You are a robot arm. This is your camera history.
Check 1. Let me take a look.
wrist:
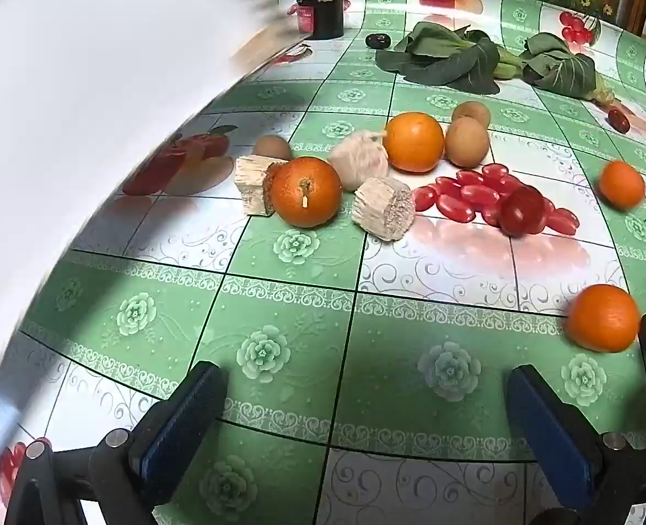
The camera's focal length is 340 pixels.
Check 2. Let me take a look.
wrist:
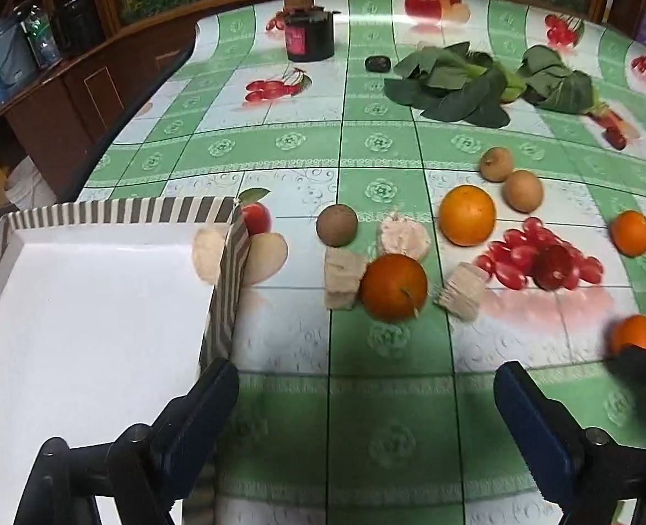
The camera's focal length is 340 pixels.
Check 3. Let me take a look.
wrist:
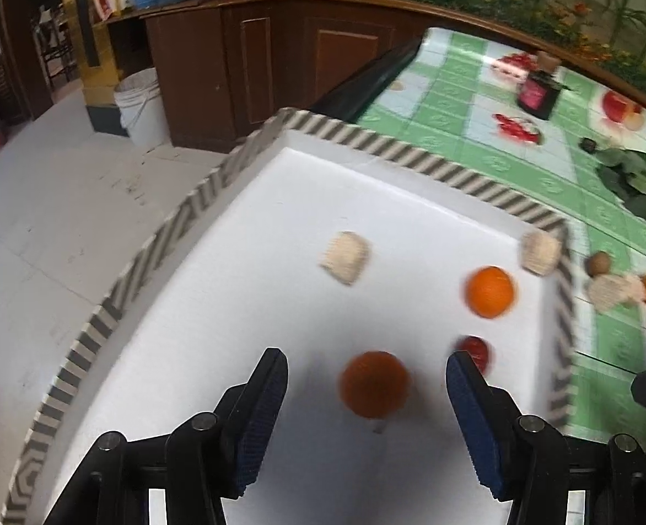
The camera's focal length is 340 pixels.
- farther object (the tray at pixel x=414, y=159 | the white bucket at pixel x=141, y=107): the white bucket
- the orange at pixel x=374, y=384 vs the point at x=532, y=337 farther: the point at x=532, y=337
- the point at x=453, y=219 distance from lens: 0.227 m
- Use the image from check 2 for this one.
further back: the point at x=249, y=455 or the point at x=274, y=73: the point at x=274, y=73
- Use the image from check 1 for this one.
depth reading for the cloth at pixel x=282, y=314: 0.131 m
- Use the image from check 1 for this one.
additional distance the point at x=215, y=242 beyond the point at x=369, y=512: 0.075 m
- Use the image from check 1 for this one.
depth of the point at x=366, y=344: 0.120 m
